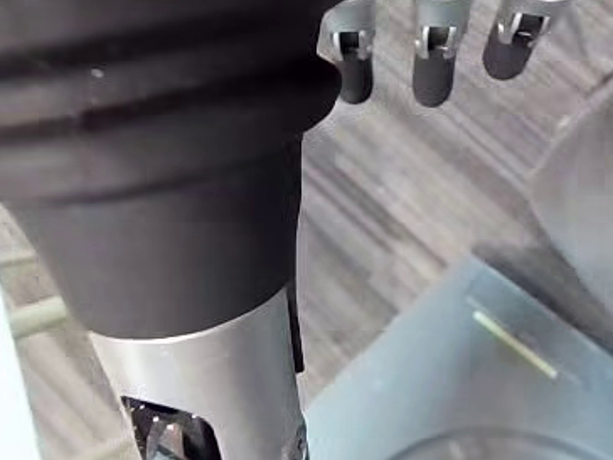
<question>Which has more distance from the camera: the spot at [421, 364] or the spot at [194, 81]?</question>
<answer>the spot at [421, 364]</answer>
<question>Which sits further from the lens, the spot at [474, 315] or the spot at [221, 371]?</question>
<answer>the spot at [474, 315]</answer>
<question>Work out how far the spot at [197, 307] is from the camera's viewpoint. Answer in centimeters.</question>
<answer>6.2 centimeters</answer>
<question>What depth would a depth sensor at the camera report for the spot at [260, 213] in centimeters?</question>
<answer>6.2 centimeters</answer>
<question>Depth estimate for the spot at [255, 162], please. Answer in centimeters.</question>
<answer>5.7 centimeters</answer>
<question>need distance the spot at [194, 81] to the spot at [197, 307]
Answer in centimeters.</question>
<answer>2.7 centimeters</answer>
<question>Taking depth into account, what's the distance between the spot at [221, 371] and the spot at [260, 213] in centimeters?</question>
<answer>2.2 centimeters</answer>
